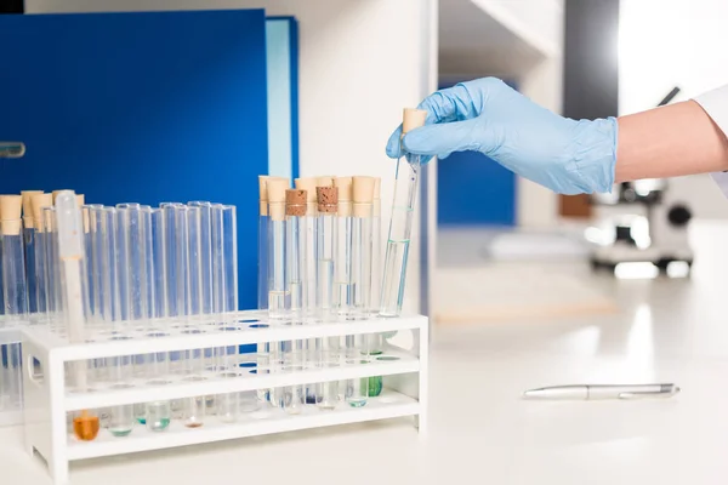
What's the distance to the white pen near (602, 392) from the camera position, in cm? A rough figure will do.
Around 113 centimetres.
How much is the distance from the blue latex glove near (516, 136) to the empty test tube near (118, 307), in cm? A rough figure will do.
Around 32 centimetres.
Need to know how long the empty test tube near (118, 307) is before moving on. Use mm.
Around 164 millimetres.
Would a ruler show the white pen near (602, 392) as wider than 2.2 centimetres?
No.
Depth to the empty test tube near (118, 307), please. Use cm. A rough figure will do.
Around 98 centimetres.
